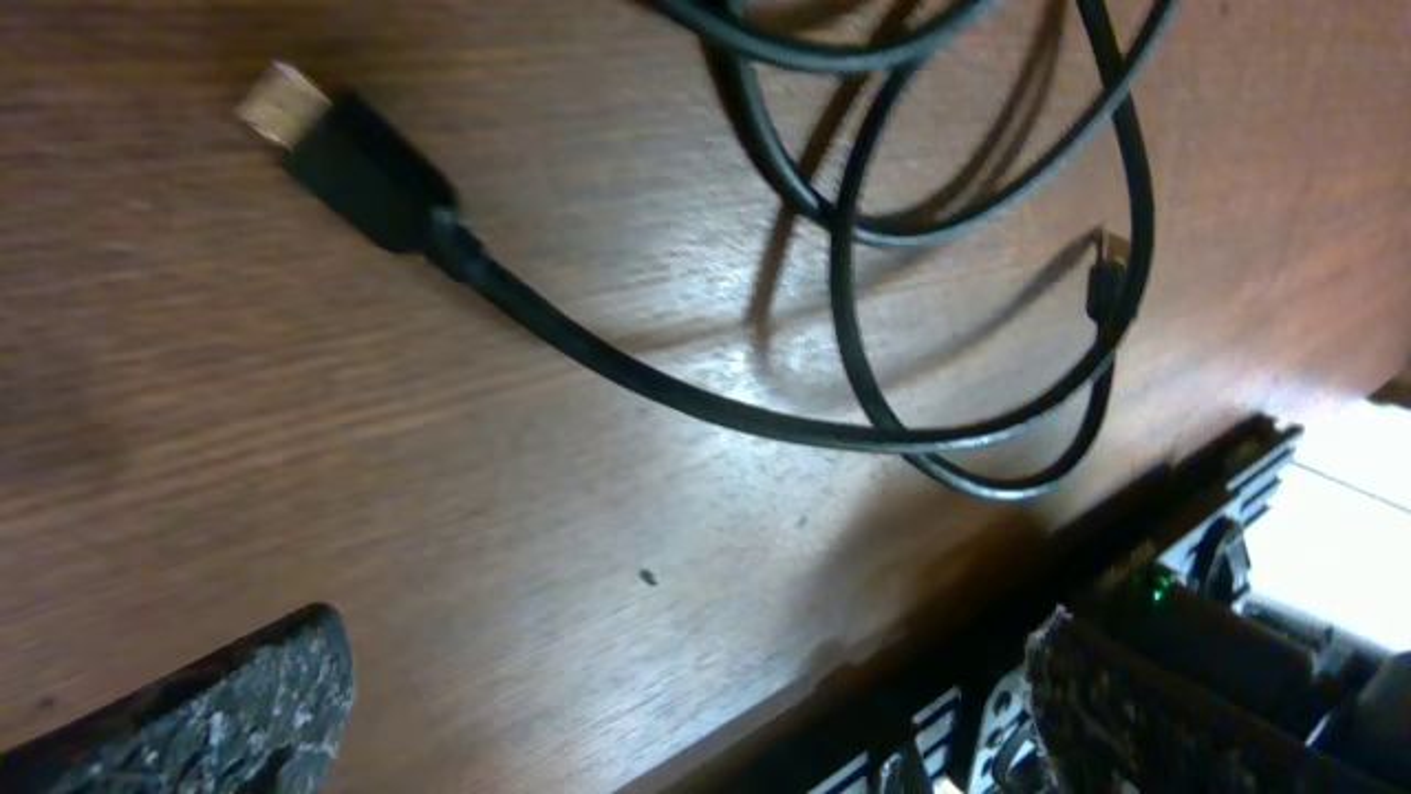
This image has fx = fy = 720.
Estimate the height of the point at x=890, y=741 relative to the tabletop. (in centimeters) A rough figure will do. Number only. 2
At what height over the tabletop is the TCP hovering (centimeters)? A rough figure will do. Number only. 6
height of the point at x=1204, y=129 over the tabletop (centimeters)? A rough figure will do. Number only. 0
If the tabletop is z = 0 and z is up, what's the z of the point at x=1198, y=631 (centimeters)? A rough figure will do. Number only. 6
